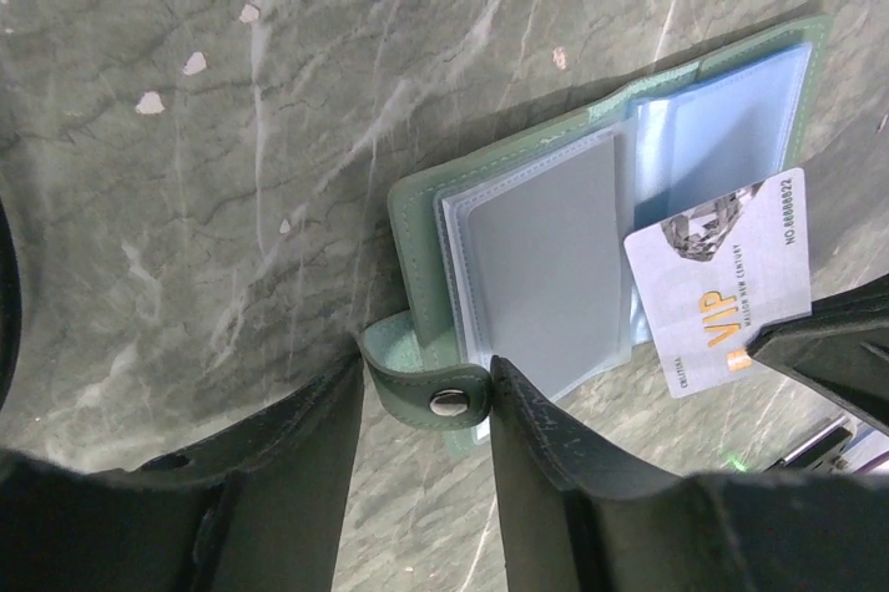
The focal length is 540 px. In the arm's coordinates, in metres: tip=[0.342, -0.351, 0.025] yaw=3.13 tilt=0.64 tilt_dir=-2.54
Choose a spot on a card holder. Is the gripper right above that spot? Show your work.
Card holder: at (430, 386)
Where the gripper would land: (424, 365)
Gap right in the picture ~ -0.007 m
Gap up in the picture ~ 0.006 m (measured in the arm's xy plane; from this camera angle, the point appears below the landing spot)
Picture right, in the arm's axes = (cos(yaw), sin(yaw)) = (cos(3.13), sin(3.13)) = (-1.000, 0.012)
Picture up, in the arm's axes = (-sin(yaw), cos(yaw)) = (-0.012, -1.000)
Move = gap right * picture right + gap up * picture up = -0.007 * (-1.000, 0.012) + 0.006 * (-0.012, -1.000) = (0.007, -0.006) m
Goal = tip + move = (0.342, -0.351) + (0.007, -0.006) = (0.349, -0.357) m
Distance to move = sqrt(0.007**2 + (-0.006)**2) = 0.009 m
Lined up (within 0.02 m)? 0.009 < 0.02, so yes
